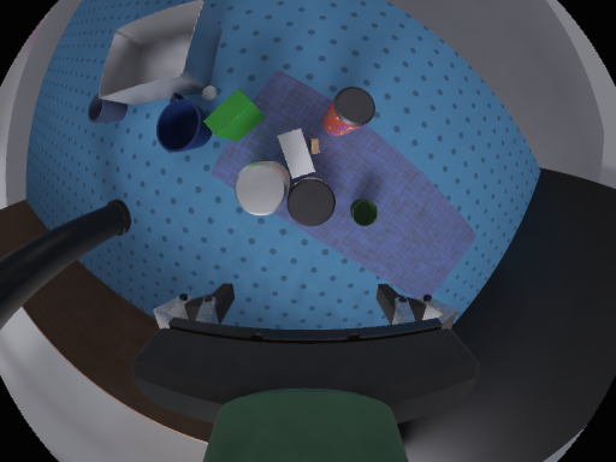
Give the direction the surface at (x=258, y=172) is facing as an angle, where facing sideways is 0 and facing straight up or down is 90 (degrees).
89 degrees
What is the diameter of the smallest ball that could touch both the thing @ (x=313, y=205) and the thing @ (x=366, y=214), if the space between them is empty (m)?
0.032 meters
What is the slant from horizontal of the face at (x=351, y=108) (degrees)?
0 degrees
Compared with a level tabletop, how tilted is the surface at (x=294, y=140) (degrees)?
0 degrees
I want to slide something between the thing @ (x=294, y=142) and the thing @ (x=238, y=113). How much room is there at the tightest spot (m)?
0.047 meters
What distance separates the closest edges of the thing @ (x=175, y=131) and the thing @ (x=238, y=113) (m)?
0.023 meters
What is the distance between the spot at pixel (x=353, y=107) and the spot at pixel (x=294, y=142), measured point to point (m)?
0.117 meters
